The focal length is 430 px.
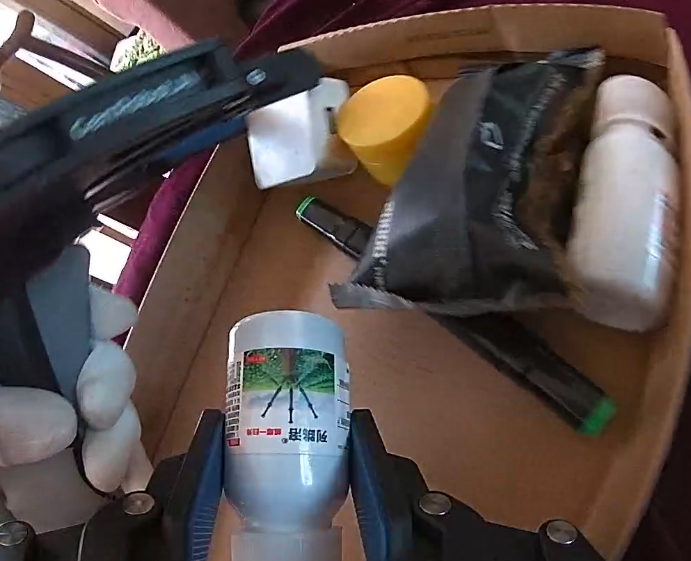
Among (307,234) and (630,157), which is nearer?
(630,157)

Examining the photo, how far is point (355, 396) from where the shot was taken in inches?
6.00

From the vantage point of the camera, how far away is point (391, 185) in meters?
0.176

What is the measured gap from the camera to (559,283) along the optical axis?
9.0 cm

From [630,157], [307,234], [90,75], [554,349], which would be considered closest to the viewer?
[630,157]

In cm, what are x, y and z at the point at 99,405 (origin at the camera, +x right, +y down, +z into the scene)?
(-7.2, 3.6, 10.8)

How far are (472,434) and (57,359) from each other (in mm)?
128

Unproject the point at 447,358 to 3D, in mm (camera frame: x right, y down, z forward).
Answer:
(34, 25, 140)

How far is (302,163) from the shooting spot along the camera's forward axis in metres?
0.176

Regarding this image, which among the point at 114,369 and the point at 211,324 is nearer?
the point at 114,369

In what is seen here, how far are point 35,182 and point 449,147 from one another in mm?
106

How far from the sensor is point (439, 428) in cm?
13.2

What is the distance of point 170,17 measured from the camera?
94.5 centimetres

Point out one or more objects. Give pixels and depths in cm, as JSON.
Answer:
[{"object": "yellow cap", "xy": [385, 128], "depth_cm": 15.3}, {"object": "grey bottle", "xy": [287, 416], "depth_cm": 9.5}]

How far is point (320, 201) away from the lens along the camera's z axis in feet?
0.595

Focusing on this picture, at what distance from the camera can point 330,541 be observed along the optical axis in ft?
0.288

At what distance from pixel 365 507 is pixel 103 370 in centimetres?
8.5

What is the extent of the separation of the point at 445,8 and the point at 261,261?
181 millimetres
